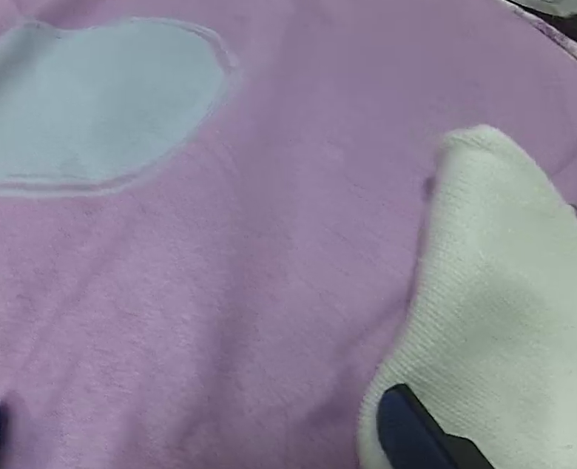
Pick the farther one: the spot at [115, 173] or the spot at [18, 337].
spot at [115, 173]
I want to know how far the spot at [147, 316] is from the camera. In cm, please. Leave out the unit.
12.3
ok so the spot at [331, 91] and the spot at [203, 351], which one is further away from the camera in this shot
spot at [331, 91]
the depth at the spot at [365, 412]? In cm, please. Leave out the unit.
11.3
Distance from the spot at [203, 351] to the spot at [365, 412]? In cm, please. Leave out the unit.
4.7
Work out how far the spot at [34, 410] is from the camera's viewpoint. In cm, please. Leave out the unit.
9.8
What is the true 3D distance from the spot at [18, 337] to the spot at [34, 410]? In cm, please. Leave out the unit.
2.5
